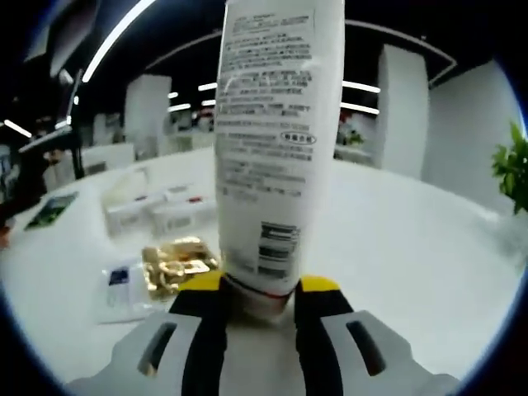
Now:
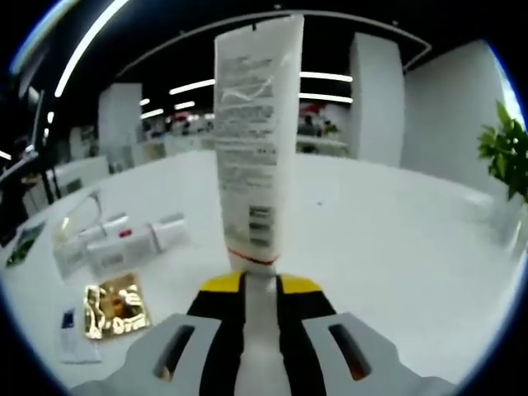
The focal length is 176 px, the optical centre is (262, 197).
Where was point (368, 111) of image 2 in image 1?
[393, 123]
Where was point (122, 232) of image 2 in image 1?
[191, 198]
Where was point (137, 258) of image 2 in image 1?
[202, 224]
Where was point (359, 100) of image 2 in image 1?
[385, 111]
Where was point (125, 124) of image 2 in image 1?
[152, 115]
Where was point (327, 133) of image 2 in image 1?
[352, 142]
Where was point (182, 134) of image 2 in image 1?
[209, 130]
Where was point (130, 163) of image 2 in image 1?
[155, 153]
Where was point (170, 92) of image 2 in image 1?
[198, 88]
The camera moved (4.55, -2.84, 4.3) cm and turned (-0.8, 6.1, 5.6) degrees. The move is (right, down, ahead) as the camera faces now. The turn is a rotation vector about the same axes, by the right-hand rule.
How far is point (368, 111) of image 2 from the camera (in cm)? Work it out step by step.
Match in image 1: (393, 123)
Lens distortion: too large to triangulate
Estimated depth ≈ 190.1 cm
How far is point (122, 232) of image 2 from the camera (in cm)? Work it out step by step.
Match in image 1: (191, 198)
Lens distortion: too large to triangulate
Estimated depth ≈ 13.9 cm
